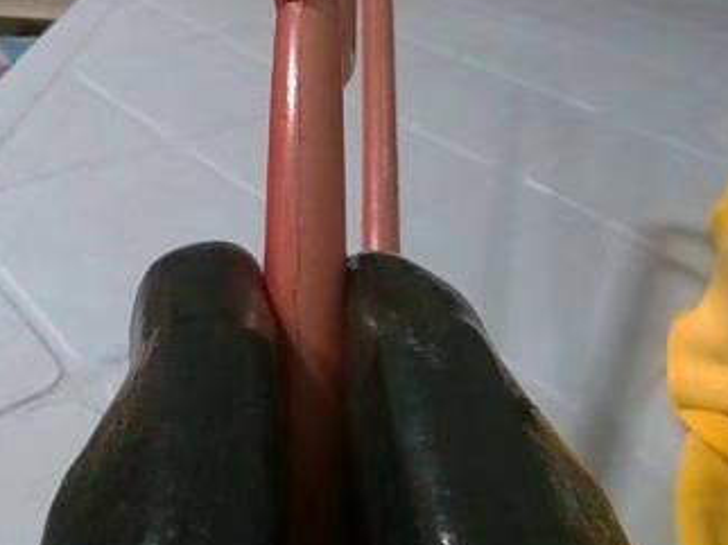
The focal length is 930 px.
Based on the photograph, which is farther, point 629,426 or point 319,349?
point 629,426

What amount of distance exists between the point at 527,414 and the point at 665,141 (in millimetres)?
438

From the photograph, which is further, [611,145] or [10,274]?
[611,145]

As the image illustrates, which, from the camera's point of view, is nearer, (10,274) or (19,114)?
(10,274)

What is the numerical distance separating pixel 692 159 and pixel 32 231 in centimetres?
31.3

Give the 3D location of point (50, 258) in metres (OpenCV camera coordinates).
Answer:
(-0.105, -0.004, 0.299)

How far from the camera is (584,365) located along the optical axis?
293 mm

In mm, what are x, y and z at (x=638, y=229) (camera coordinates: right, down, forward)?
(108, -18, 384)

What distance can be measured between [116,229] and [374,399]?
0.269 m

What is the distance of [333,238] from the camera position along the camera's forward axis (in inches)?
3.56

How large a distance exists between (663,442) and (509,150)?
20.4 centimetres

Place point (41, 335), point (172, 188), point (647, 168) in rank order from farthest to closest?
point (647, 168), point (172, 188), point (41, 335)

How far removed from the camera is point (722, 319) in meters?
0.264

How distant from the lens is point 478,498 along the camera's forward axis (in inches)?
2.47

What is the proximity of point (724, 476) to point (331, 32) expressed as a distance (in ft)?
0.604

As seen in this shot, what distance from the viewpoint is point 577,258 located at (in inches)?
13.98

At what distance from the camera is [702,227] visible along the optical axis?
395 mm

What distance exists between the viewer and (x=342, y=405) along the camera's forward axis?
0.273 ft

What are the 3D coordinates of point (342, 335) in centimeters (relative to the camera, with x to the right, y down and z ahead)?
(-0.2, 0.6, 8.5)

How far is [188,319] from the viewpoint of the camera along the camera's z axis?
0.076m

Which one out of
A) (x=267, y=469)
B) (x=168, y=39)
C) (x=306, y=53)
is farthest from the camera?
(x=168, y=39)

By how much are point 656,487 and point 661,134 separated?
0.278 meters

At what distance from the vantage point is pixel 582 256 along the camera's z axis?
0.357 m
